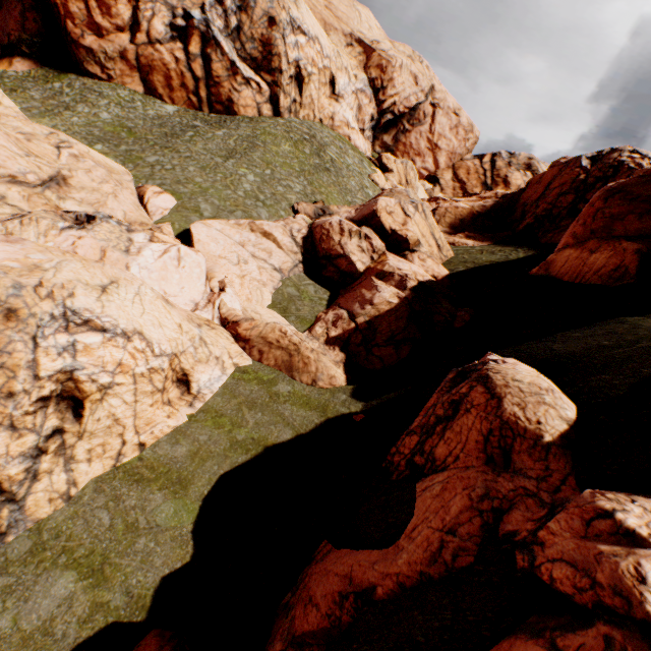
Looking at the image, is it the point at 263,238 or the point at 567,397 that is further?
the point at 263,238

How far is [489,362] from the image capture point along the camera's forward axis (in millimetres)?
10211

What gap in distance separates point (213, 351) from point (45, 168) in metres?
16.3

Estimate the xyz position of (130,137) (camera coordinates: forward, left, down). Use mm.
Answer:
(31891, 19085, -18387)

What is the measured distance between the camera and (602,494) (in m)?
5.41

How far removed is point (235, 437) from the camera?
14.1 m

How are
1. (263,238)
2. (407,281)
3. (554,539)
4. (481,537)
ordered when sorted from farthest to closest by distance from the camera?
(263,238), (407,281), (481,537), (554,539)

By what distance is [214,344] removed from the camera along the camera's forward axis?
16.3m

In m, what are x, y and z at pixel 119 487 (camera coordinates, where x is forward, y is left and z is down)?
(11.69, 7.40, 5.83)

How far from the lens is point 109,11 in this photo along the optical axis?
35.0 meters

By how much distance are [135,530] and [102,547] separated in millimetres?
941

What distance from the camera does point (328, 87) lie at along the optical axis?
50312 millimetres

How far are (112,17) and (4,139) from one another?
2765 cm

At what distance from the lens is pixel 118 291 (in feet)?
40.7

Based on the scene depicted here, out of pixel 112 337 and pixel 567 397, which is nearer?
pixel 567 397

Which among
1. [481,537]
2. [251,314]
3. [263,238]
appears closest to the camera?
[481,537]

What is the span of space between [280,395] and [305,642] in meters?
9.62

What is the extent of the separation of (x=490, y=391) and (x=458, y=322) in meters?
12.0

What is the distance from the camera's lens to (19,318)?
31.4ft

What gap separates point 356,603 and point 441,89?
253 feet

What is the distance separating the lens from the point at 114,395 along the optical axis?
1152 cm

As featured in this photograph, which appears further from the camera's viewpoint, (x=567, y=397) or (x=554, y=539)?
(x=567, y=397)

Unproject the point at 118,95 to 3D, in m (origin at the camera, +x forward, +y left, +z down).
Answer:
(35.97, 22.87, -25.46)
